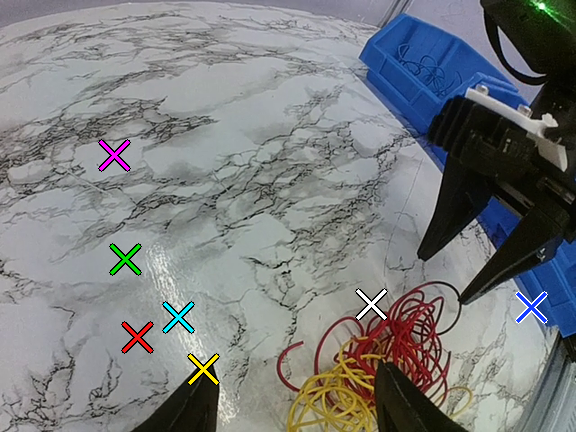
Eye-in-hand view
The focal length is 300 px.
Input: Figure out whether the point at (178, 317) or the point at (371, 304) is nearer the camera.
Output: The point at (178, 317) is in front.
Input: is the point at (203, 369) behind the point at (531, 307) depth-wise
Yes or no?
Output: no
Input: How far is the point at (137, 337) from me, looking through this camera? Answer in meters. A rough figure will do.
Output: The camera is 0.15m from the point at (137, 337).
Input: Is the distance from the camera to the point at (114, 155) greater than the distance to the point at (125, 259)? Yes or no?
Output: yes
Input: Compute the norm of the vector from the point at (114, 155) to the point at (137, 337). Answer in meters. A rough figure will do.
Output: Best guess: 0.14m.
